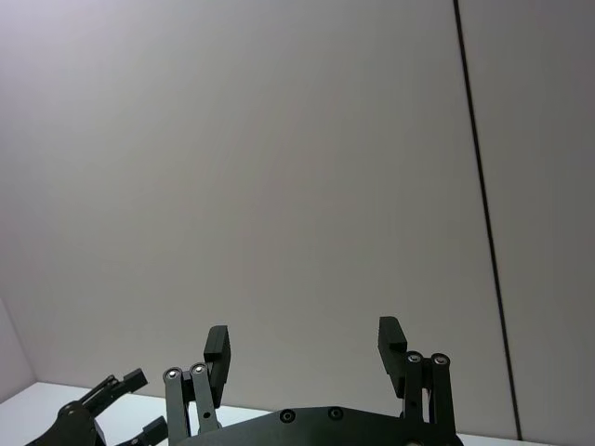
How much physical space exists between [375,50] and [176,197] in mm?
328

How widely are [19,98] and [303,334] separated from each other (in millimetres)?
608

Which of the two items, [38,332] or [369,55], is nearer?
[369,55]

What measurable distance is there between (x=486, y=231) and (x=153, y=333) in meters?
0.55

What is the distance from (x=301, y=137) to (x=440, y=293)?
0.23 meters

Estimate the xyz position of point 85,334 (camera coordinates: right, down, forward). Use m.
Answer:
(-0.420, 0.225, 0.731)

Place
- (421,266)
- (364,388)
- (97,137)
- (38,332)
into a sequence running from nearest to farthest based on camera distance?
(421,266)
(364,388)
(97,137)
(38,332)

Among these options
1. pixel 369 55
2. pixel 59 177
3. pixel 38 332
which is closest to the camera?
pixel 369 55

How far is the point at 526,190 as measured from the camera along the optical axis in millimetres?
331

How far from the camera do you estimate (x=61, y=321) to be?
29.71 inches

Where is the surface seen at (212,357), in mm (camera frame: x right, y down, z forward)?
(-33, 53, 144)

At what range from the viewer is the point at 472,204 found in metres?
0.36

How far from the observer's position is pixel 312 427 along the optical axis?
0.09 metres

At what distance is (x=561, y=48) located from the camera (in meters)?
0.29

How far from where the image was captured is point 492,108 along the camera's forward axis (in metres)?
0.33

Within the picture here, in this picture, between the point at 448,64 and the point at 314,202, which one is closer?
the point at 448,64

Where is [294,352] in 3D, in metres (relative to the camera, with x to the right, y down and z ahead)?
(-0.001, 0.182, 0.513)

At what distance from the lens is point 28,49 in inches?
22.40

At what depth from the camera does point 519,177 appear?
13.05 inches

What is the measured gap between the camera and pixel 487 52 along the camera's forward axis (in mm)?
314

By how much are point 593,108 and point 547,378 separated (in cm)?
26.7

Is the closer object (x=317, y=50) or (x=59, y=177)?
(x=317, y=50)

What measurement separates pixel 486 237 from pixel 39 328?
0.90 m
